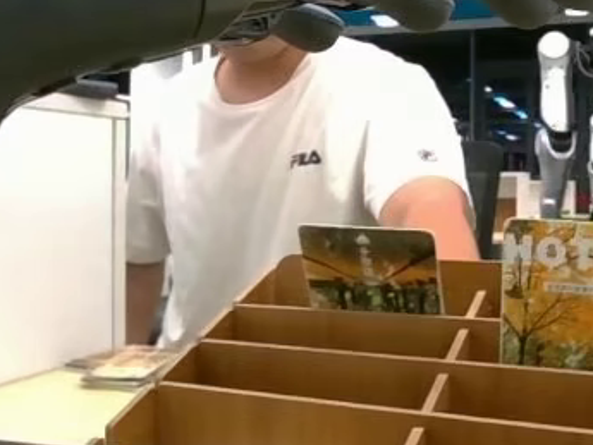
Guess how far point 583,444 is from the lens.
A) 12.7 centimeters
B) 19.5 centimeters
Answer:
B)
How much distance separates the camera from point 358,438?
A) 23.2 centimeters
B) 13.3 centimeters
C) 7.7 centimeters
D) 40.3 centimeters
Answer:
A)
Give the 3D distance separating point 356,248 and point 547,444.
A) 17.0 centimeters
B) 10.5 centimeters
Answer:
B)
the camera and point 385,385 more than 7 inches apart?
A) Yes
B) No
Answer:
A)
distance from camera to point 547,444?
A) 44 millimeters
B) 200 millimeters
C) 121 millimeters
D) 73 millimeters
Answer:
B)
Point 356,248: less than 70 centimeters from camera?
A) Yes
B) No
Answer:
A)
